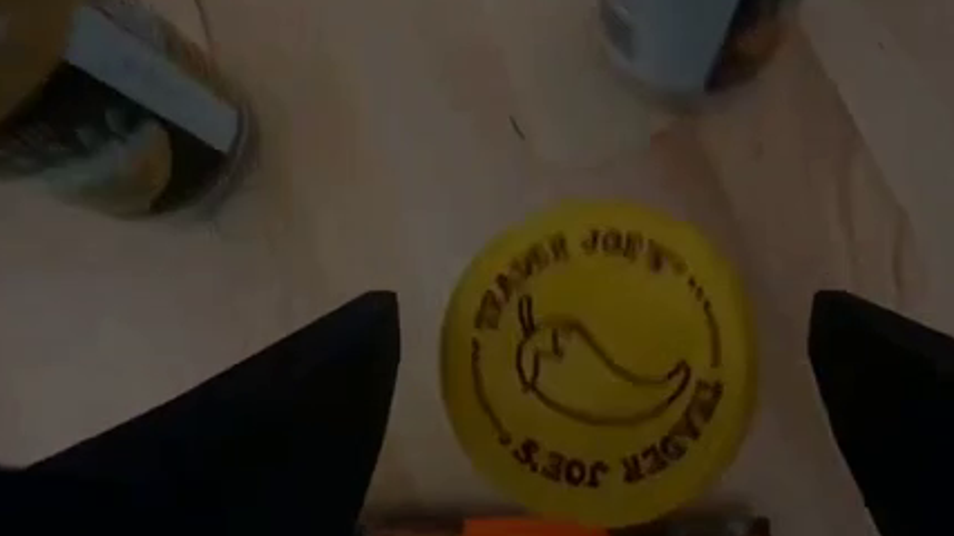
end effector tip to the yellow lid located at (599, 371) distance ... 0.7 centimeters
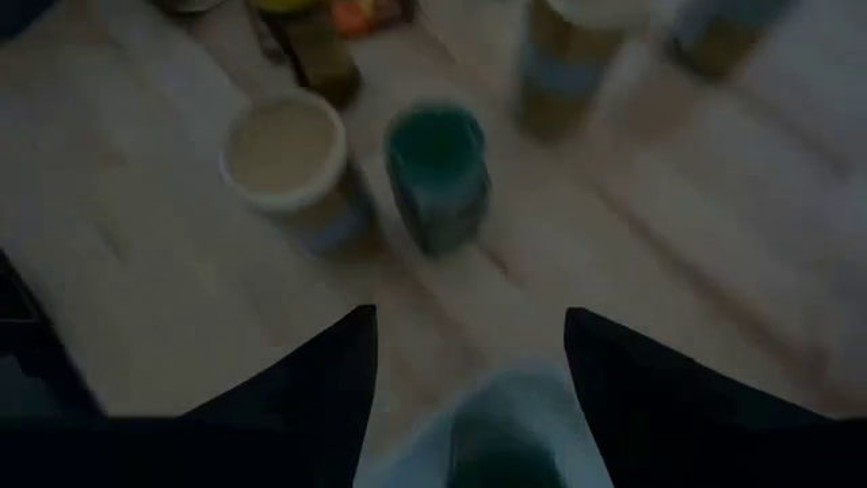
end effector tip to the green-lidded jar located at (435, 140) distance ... 10.7 centimeters
